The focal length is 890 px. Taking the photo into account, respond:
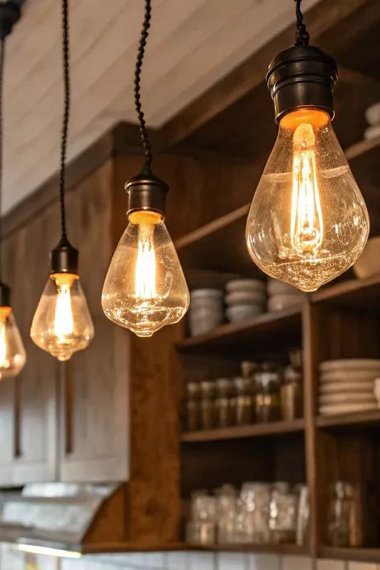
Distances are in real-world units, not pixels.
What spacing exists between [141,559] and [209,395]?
896 mm

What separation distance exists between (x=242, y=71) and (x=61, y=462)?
1.38 m

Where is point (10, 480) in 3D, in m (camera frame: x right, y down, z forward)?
(-0.69, 0.75, 3.36)

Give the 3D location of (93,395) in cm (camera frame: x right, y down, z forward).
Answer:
(-31, 35, 283)

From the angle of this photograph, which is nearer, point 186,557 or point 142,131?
point 142,131

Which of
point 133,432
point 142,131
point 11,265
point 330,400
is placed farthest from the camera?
point 11,265

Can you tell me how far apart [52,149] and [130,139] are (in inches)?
15.3

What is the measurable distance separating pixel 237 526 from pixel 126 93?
1284 millimetres

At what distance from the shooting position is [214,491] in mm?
2593

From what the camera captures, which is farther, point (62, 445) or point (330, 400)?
point (62, 445)

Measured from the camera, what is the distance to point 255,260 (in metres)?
1.10

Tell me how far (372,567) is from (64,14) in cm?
146

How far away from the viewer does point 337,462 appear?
2112mm

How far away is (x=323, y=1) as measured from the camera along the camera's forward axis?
2.18 meters

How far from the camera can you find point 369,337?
88.4 inches

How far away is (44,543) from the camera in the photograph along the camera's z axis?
2.74m

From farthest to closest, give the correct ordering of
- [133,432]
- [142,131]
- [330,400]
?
1. [133,432]
2. [330,400]
3. [142,131]

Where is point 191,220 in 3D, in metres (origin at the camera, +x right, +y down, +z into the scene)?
(0.00, -0.20, 2.85)

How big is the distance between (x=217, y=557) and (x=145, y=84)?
56.7 inches

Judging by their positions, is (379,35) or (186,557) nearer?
(379,35)

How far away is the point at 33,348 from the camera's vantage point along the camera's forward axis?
332 cm

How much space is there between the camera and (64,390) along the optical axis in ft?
9.83

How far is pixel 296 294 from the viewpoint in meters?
2.33
